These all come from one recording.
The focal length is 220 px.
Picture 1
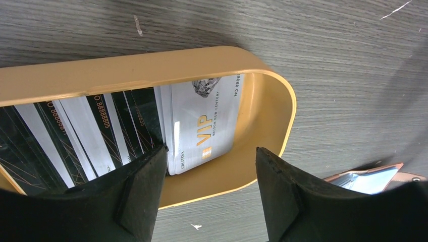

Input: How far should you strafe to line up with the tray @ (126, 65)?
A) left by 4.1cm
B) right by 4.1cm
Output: A) left by 4.1cm
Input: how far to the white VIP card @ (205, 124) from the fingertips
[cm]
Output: 1.7cm
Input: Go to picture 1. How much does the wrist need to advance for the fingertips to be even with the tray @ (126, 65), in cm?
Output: 0.9cm
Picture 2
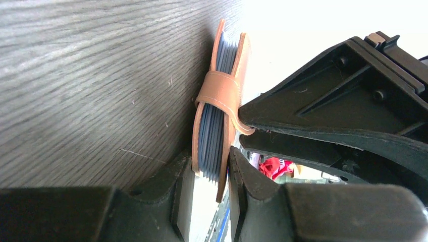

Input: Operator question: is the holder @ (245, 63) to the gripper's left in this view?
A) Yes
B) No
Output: B) No
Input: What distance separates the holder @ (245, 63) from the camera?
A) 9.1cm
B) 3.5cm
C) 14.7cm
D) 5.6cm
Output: C) 14.7cm
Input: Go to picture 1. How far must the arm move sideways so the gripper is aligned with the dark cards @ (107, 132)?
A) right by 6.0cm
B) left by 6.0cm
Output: B) left by 6.0cm
